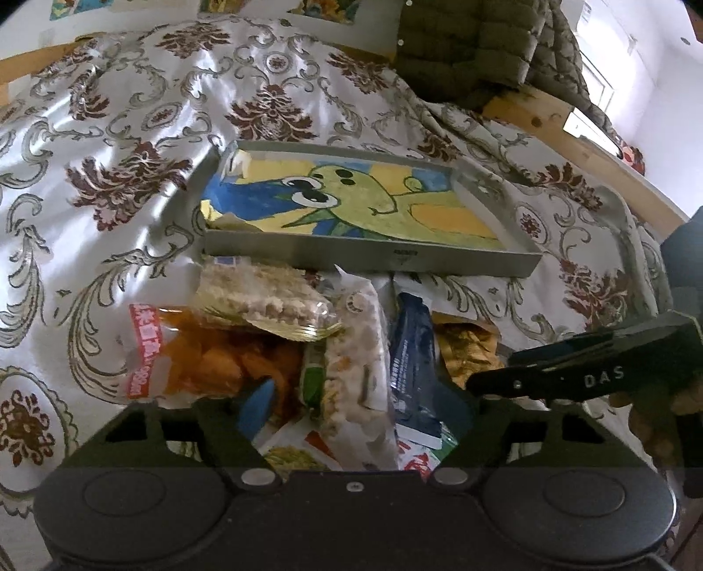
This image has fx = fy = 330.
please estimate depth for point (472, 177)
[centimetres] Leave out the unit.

54.5

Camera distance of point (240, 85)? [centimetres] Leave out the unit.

47.8

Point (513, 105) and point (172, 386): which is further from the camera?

point (513, 105)

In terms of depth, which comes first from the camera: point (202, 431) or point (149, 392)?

point (202, 431)

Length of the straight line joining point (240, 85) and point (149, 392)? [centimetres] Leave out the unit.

56.0

